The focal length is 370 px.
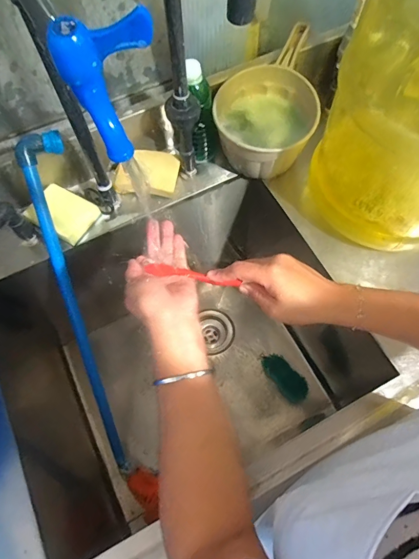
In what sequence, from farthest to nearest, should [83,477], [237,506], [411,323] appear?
[83,477] → [411,323] → [237,506]

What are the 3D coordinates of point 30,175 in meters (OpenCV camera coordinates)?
(-0.270, -0.157, 0.568)

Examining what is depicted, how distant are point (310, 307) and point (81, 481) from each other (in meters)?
0.657

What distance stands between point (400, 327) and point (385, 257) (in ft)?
0.829

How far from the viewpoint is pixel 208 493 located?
334 millimetres

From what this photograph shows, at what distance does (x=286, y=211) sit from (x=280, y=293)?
284 mm

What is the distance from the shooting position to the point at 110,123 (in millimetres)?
268

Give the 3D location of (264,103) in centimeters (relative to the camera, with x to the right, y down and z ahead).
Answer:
(9.6, -30.9, 65.4)

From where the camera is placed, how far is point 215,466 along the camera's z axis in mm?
347

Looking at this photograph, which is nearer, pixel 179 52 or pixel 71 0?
pixel 179 52

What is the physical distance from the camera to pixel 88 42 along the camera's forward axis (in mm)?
234

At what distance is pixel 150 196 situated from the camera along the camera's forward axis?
2.180ft

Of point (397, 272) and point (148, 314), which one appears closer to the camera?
point (148, 314)

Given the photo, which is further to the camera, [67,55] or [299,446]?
[299,446]

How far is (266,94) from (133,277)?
1.433ft

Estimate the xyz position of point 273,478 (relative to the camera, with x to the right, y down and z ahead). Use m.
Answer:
(0.083, 0.258, 0.473)

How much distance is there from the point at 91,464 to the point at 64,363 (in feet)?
0.761

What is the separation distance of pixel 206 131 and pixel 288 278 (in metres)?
0.366

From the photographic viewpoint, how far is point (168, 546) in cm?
32.3

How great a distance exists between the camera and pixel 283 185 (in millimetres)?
689

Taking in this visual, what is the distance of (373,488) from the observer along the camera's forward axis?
246 millimetres

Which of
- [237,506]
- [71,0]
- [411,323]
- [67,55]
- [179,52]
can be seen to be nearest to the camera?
[67,55]

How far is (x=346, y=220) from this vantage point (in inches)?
22.55
